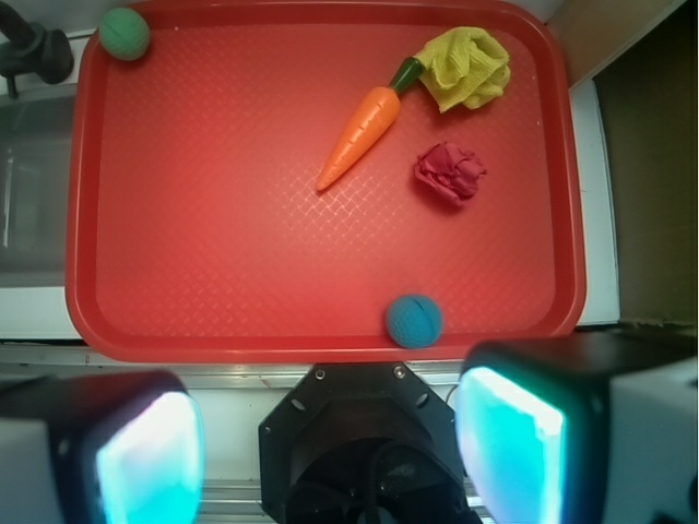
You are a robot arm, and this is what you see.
Suppose the fingers open to 6.6 cm. Is the carrot too wide to slip between them? Answer yes or no. Answer: No.
Consider the blue ball. Is the red tray at column 220, row 329 to its right or its left in the image? Answer: left
Horizontally in the photo, is the path from the red tray at column 220, row 329 to the yellow cloth at column 469, row 68 to the right or to the left? Answer: right
